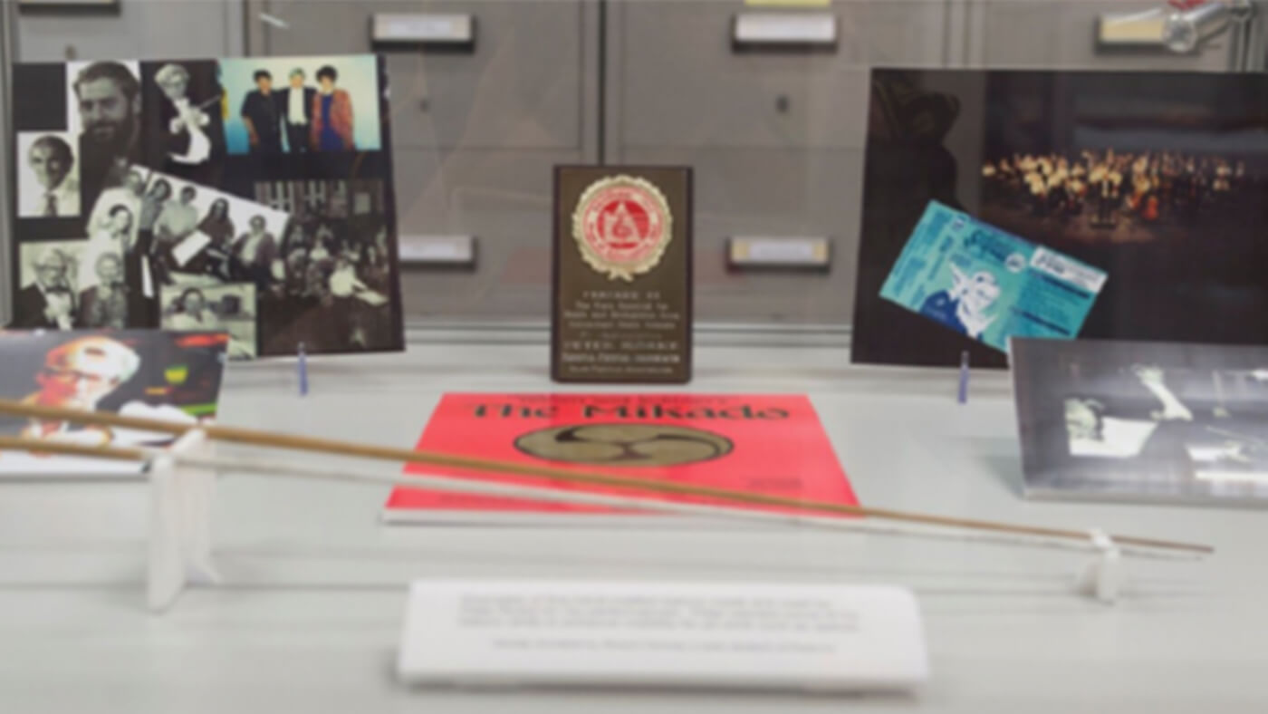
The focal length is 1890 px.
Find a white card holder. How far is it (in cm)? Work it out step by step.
Location: (661, 634)
Opposite edges: (406, 631), (923, 638)
Size in the image = √((923 − 406)² + (638 − 631)²) = 517 px
True size ≈ 22.4 cm
Depth = focal length × true size / size in the image = 1890 × 22.4 / 517 = 81.9 cm
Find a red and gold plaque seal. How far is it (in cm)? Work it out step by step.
Location: (621, 226)
Opposite edges: (620, 175), (624, 279)
Size in the image = √((624 − 620)² + (279 − 175)²) = 104 px
True size ≈ 6.7 cm
Depth = focal length × true size / size in the image = 1890 × 6.7 / 104 = 121.8 cm
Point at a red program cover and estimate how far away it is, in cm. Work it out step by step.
Location: (627, 447)
Opposite edges: (417, 447), (828, 443)
Size in the image = √((828 − 417)² + (447 − 443)²) = 411 px
True size ≈ 23.5 cm
Depth = focal length × true size / size in the image = 1890 × 23.5 / 411 = 108.1 cm
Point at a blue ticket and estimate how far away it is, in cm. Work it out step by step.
Location: (989, 282)
Opposite edges: (898, 259), (1090, 304)
Size in the image = √((1090 − 898)² + (304 − 259)²) = 197 px
True size ≈ 12.9 cm
Depth = focal length × true size / size in the image = 1890 × 12.9 / 197 = 123.8 cm
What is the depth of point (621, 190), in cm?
121.3
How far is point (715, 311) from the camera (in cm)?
145.3
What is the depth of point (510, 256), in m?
1.447
